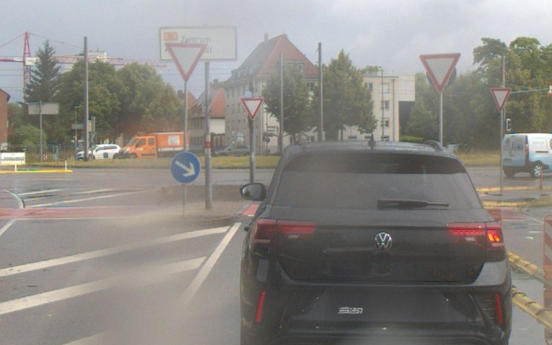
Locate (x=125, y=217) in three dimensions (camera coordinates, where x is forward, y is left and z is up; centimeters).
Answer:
(2178, 346, -98)

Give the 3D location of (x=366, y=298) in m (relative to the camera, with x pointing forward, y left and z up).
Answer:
(5.55, -0.53, -0.71)

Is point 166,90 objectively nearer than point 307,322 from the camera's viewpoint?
No

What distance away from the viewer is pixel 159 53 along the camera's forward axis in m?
21.8

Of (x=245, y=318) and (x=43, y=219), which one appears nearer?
(x=245, y=318)

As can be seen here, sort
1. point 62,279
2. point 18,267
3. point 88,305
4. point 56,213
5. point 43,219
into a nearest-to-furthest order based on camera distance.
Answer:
point 88,305, point 62,279, point 18,267, point 43,219, point 56,213

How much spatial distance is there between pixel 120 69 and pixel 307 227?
56.1 ft

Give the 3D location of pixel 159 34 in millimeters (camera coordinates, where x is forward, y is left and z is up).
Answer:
(22224, 2742, 3103)

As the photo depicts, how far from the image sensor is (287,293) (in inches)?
225

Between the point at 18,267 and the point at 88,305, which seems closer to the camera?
the point at 88,305

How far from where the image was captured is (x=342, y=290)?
5616 millimetres

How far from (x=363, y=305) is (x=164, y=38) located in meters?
17.2

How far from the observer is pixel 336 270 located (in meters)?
5.69

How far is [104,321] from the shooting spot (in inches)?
331

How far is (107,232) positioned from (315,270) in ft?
41.1

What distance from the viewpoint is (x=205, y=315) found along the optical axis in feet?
18.7

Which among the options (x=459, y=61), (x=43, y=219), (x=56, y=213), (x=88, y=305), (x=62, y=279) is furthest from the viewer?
(x=56, y=213)

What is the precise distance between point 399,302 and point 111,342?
2687 mm

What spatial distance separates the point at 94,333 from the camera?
785 cm

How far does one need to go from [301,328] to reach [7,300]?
5.21 metres

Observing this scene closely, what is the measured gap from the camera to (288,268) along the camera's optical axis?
5652 millimetres

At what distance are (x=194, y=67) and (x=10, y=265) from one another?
6401 millimetres

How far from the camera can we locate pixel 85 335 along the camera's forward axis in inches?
306
